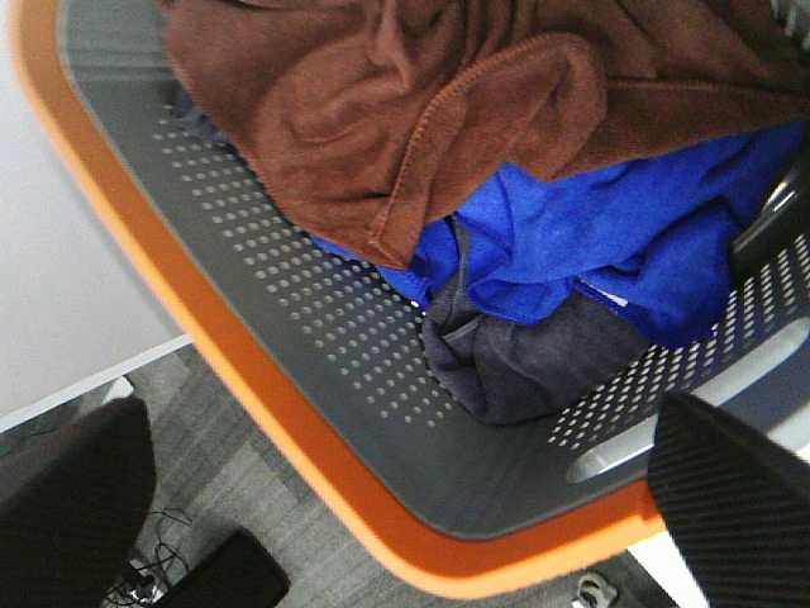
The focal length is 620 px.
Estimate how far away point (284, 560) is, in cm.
177.5
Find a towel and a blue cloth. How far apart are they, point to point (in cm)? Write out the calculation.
Towel: pixel (381, 114), depth ≈ 34.4 cm
Blue cloth: pixel (608, 242), depth ≈ 30.4 cm
Offset in the image plane ≈ 13.3 cm
Depth offset = 34.4 − 30.4 = 4.0 cm
Straight-line distance = √(offset in the image plane² + depth offset²) = √(13.3² + 4.0²) = 13.9 cm
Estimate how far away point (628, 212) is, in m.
0.30
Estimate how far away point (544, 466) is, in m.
0.30
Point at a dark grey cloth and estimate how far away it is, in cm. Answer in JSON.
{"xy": [532, 361], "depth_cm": 35.1}
